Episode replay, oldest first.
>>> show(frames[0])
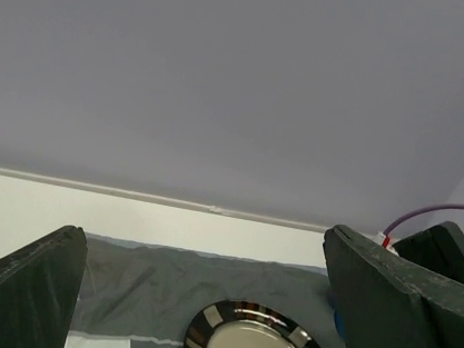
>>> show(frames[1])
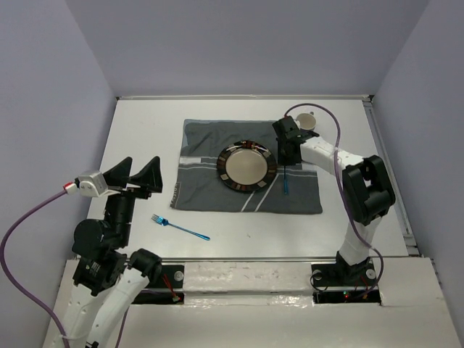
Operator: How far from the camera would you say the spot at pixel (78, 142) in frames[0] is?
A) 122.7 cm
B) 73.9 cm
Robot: B
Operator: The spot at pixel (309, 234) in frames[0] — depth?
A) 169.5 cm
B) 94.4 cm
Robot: B
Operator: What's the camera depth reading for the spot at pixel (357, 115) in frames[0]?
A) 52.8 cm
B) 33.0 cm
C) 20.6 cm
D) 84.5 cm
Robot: D
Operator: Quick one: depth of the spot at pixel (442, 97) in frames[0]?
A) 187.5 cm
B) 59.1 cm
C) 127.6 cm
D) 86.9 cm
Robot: D
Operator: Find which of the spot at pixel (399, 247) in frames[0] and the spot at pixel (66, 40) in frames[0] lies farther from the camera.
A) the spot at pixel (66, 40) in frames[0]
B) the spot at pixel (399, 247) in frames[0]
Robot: A
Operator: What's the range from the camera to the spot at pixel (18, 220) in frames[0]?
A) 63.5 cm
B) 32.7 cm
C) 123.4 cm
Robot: A
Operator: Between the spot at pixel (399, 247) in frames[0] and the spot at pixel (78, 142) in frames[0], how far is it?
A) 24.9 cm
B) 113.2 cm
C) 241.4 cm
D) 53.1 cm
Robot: D
